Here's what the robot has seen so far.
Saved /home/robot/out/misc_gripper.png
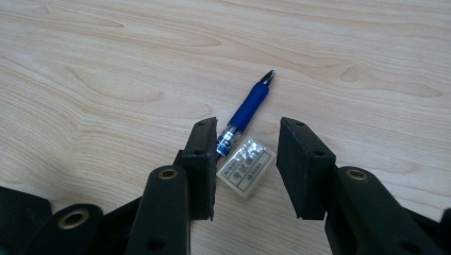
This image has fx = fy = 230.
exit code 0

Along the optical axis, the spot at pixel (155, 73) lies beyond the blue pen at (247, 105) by 32 millimetres.
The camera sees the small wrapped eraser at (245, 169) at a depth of 136 millimetres.
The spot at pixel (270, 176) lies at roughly 145 millimetres from the camera.
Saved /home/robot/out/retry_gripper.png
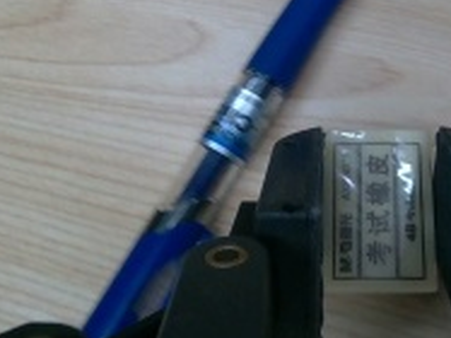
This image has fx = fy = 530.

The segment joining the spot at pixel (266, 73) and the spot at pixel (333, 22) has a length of 25 millimetres.
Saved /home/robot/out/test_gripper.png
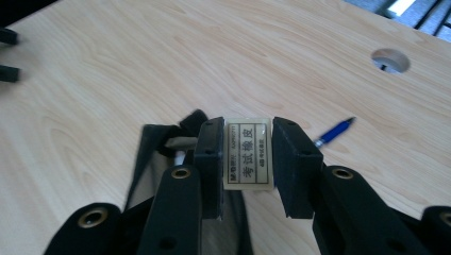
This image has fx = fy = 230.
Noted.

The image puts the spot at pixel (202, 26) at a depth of 389 millimetres.
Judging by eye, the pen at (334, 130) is 265 millimetres from the camera.
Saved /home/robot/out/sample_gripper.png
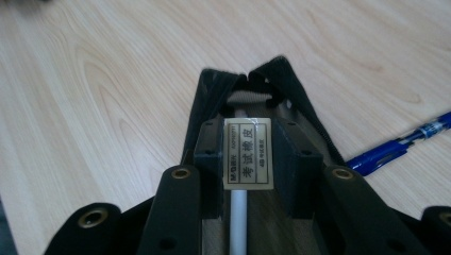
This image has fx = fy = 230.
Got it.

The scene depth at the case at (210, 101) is 146 millimetres.
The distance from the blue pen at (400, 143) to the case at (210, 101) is 154 millimetres.
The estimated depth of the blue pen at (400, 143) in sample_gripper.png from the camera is 180 millimetres.
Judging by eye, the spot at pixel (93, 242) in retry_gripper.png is 130 millimetres from the camera.
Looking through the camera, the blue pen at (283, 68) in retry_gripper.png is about 120 millimetres away.
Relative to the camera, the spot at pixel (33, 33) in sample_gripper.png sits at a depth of 280 millimetres.
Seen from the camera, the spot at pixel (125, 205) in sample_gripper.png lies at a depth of 195 millimetres.
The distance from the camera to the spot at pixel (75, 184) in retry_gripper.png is 136 millimetres.
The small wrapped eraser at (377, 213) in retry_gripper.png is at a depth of 91 millimetres.
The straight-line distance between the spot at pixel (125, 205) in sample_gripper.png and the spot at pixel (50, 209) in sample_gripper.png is 69 millimetres.
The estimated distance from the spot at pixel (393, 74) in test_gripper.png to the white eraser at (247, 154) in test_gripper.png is 314 millimetres.
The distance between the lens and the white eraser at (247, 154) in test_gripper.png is 102 millimetres.
